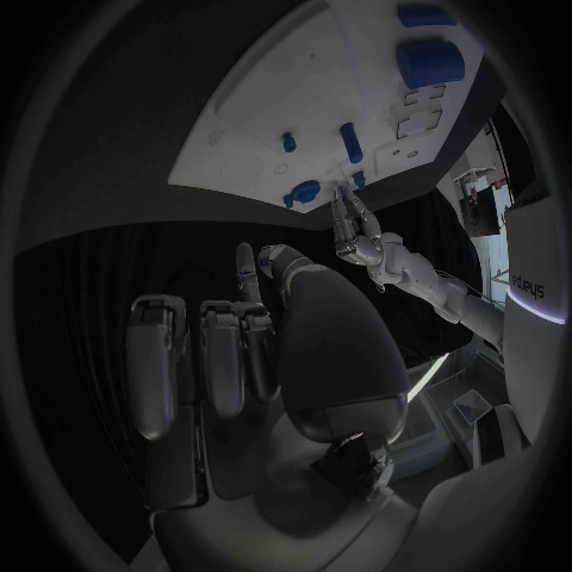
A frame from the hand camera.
Which sits in front relative to the camera, pixel (x=366, y=128) or pixel (x=191, y=135)?
Pixel (x=191, y=135) is nearer the lens.
Are the camera and pixel (x=375, y=175) separated by more than 0.6m?
No.
Give me the depth of pixel (x=248, y=124).
It's 0.12m away.
what depth is pixel (x=180, y=167) at
Looks like 0.15m.
I want to know how far pixel (x=361, y=169) is from the camera.
The depth is 0.27m.
